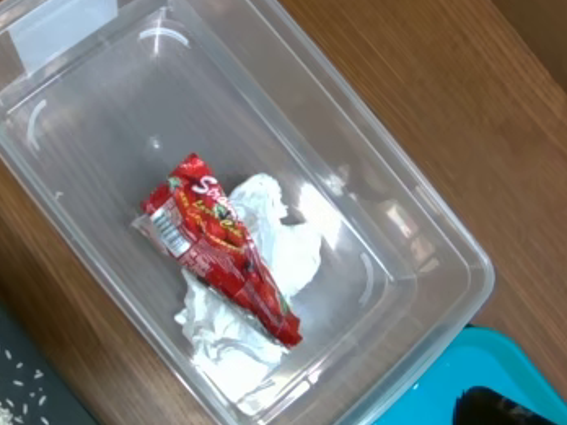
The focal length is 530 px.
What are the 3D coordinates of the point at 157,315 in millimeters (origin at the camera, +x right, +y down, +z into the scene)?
(-93, 75, 378)

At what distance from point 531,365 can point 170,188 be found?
324mm

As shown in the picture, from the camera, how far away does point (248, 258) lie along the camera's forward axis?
33.3cm

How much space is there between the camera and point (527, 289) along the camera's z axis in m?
0.476

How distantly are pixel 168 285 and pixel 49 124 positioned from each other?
15.0 centimetres

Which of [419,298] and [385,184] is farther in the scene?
[419,298]

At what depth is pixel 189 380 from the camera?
0.296 m

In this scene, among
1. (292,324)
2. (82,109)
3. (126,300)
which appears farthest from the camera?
(82,109)

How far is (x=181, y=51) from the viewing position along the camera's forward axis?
0.418 metres

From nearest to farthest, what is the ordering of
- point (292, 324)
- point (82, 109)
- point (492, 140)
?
point (292, 324), point (82, 109), point (492, 140)

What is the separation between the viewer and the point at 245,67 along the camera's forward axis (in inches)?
16.41

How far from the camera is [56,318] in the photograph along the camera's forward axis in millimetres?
359

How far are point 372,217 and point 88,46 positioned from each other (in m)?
0.253

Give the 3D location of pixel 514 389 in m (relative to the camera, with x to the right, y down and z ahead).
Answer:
(0.182, 0.143, 0.452)

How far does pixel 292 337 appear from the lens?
32.9 cm

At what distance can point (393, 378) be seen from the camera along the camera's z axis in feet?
1.041

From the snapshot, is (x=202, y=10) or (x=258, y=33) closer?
(x=258, y=33)

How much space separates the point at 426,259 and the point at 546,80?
242 millimetres

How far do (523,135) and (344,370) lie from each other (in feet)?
0.871

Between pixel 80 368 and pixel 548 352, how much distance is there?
378 mm

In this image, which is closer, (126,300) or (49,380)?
(126,300)

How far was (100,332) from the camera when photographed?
0.366m

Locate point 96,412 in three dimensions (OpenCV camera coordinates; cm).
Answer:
(-13.2, 14.2, 35.6)
